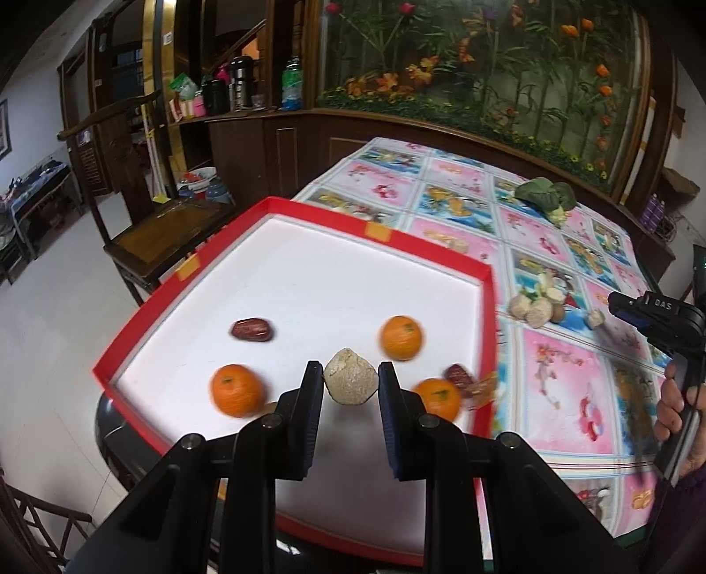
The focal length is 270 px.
Find the distance between point (307,88) and the camera. -> 1.103 m
Say the depth of the red-rimmed tray seen at (336,221). -> 0.286 m
Judging from the image, how far is the rough beige round fruit seen at (351,382) from the red-rimmed tray seen at (336,221)? -> 0.211 m
distance from camera to the rough beige round fruit seen at (351,382)? -> 0.113 m
Give the depth of the wooden chair seen at (146,239) relative to the camera. -> 0.737 m
0.4 m — is point (362,327) closer than that to the camera? Write 1 for yes and 0 for no. -> 1
